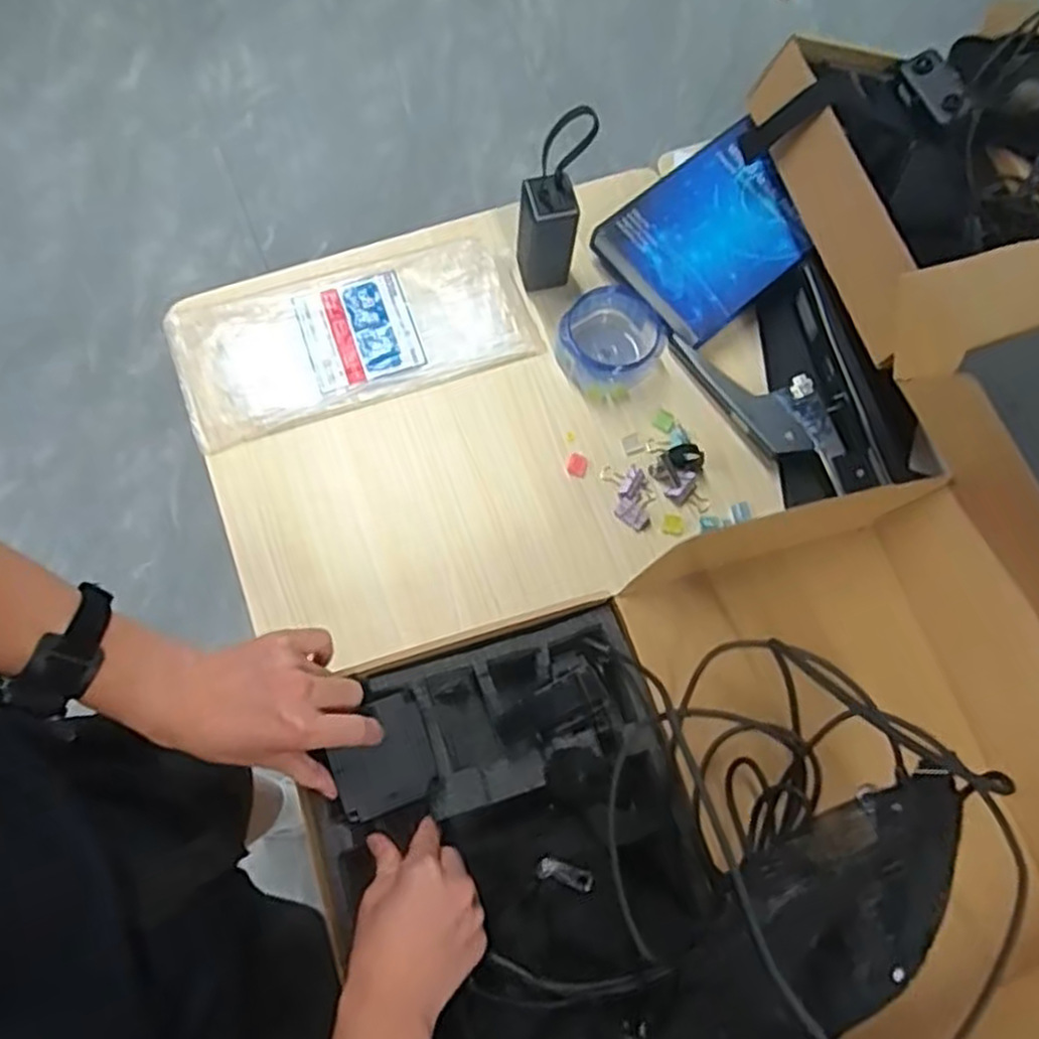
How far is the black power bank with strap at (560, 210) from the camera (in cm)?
78.8
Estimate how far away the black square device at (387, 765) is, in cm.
58.0
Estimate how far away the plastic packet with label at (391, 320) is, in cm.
84.8
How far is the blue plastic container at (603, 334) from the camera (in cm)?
84.1
